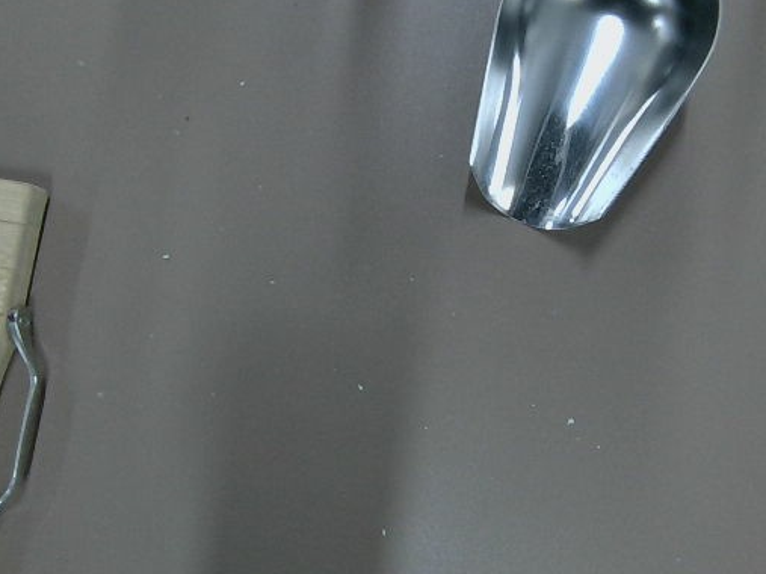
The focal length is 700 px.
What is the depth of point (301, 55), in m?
0.358
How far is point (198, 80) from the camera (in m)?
0.359
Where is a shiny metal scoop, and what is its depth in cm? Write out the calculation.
Position in the image: (606, 26)
Edges: (494, 36), (691, 85)
Apparent size = √((691 - 494)² + (85 - 36)²) = 203 px
True size ≈ 9.2 cm
Distance from the camera = focal length × true size / apparent size = 700 × 9.2 / 203 = 31.7 cm
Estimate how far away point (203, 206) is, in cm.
35.2
